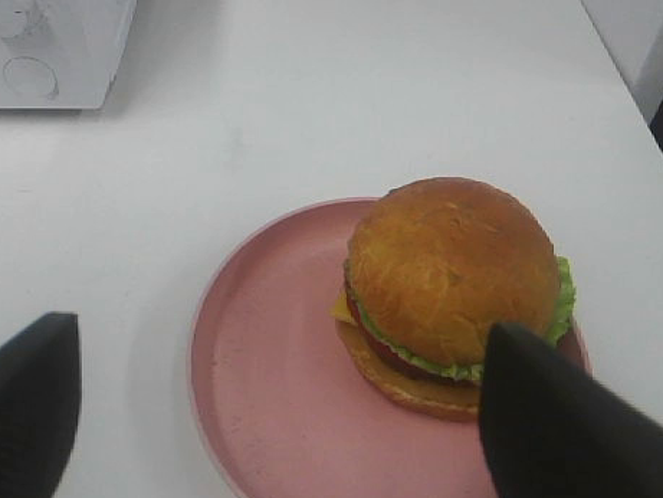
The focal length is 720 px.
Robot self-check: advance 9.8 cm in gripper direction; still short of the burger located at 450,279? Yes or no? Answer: Yes.
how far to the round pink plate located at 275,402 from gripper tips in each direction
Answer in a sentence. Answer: The fingertips need to go 0.3 cm to the left, 16.5 cm down and 20.4 cm forward.
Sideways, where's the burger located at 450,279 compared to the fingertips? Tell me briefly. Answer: 7.5 cm to the right, more or less.
